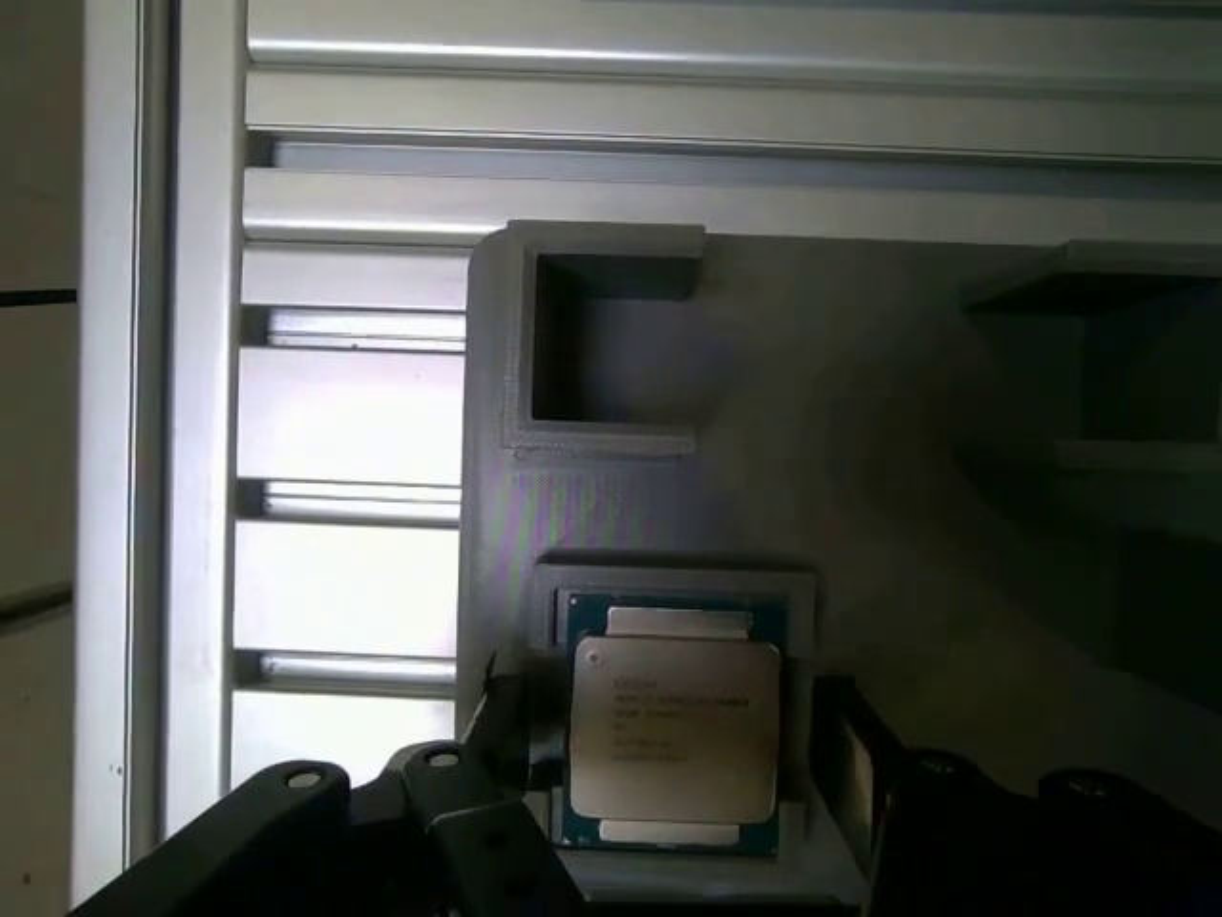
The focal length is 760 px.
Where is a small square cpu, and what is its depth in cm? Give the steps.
Position in the image: (676, 677)
Opposite edges: (669, 846), (676, 598)
Size in the image = sqrt((676 - 669)**2 + (846 - 598)**2) = 248 px
Real size ~ 5.2 cm
Depth = focal length * real size / size in the image = 760 * 5.2 / 248 = 15.9 cm
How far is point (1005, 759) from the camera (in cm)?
16.6
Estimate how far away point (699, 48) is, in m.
0.17
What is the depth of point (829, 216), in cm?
16.7
